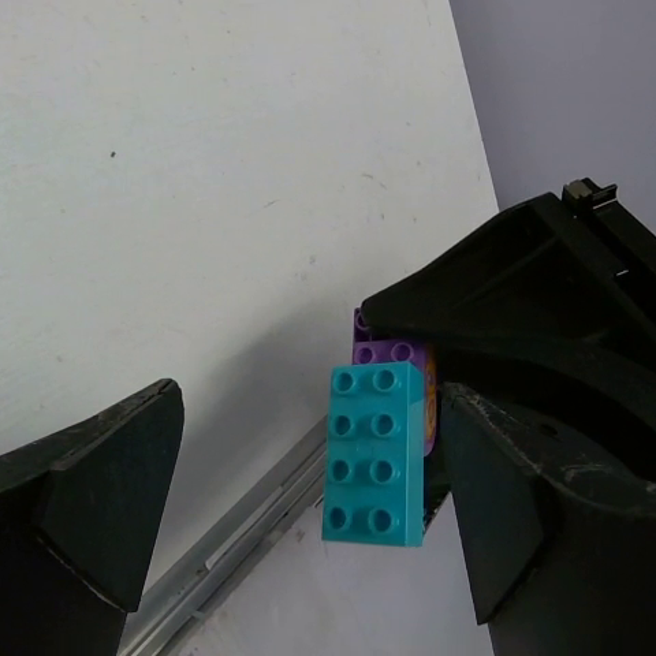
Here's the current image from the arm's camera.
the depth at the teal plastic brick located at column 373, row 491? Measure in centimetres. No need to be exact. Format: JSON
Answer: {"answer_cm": 19}
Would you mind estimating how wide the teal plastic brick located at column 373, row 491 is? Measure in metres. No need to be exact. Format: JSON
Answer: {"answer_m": 0.03}
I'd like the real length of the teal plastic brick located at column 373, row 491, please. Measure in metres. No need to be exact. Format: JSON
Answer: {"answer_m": 0.06}
